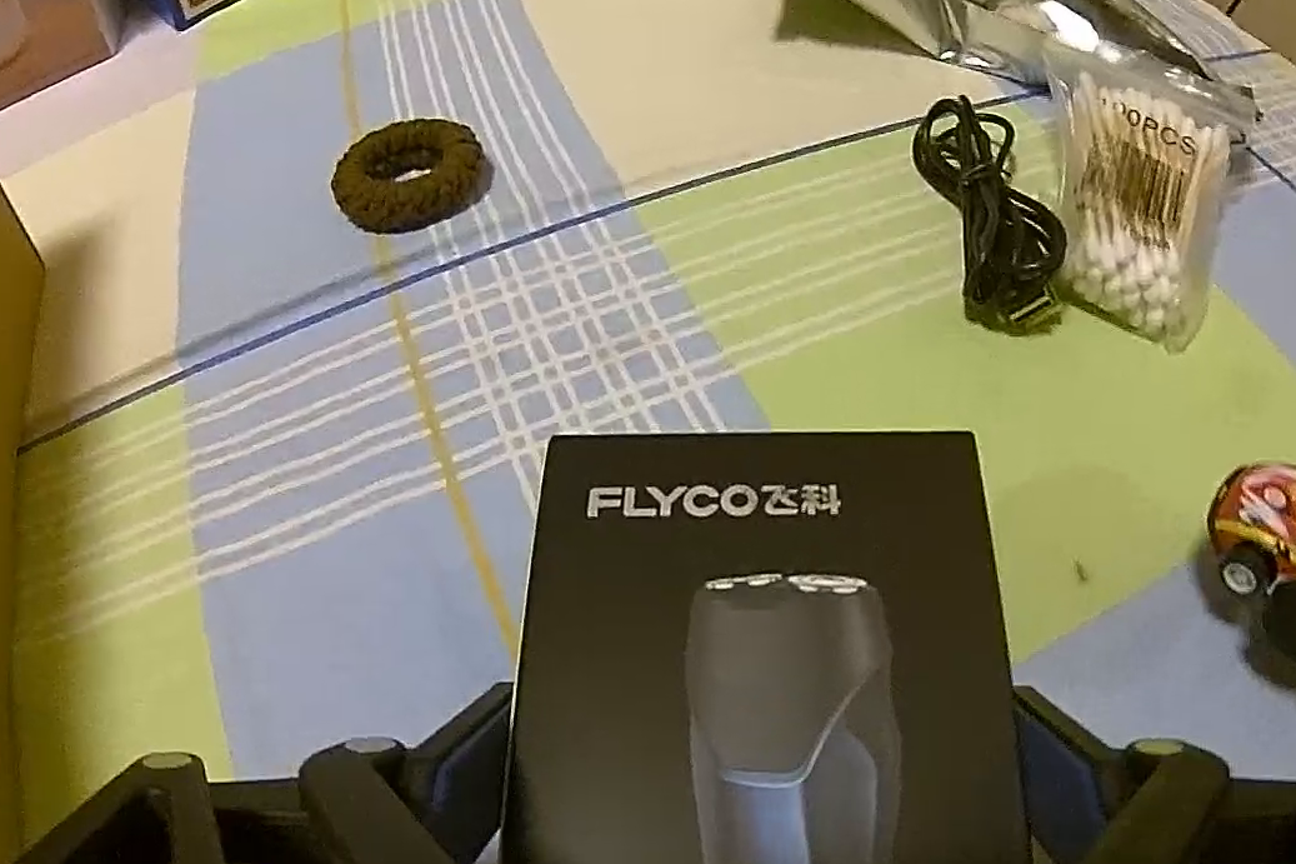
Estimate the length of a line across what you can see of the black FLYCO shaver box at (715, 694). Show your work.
Real size ~ 7.5 cm
Endpoints: (515, 696), (1010, 693)
Size in the image = sqrt((1010 - 515)**2 + (696 - 693)**2) = 495 px
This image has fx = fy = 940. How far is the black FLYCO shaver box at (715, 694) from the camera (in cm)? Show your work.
Distance from the camera = focal length * real size / size in the image = 940 * 7.5 / 495 = 14.2 cm
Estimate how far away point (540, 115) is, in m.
0.299
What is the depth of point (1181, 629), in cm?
19.6
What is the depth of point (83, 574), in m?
0.195
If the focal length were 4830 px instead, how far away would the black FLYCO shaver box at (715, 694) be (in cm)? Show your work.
Distance from the camera = focal length * real size / size in the image = 4830 * 7.5 / 495 = 73.2 cm
